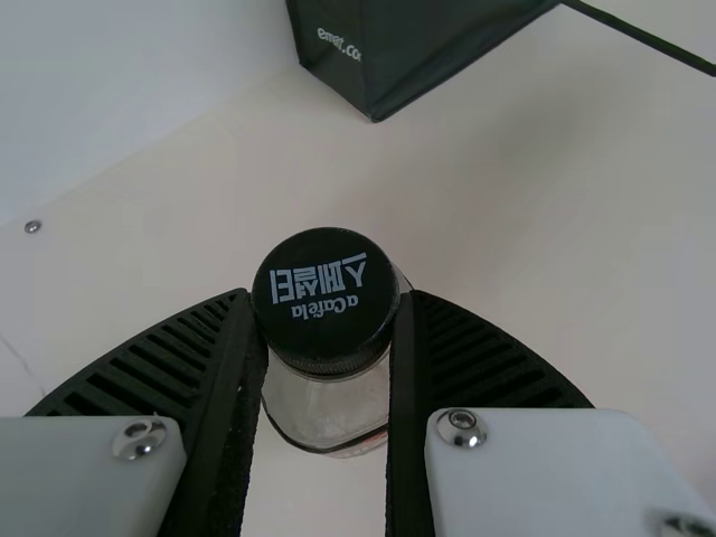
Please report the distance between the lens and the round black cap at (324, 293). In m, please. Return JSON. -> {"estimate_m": 0.117}
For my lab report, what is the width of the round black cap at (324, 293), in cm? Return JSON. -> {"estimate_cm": 3.9}
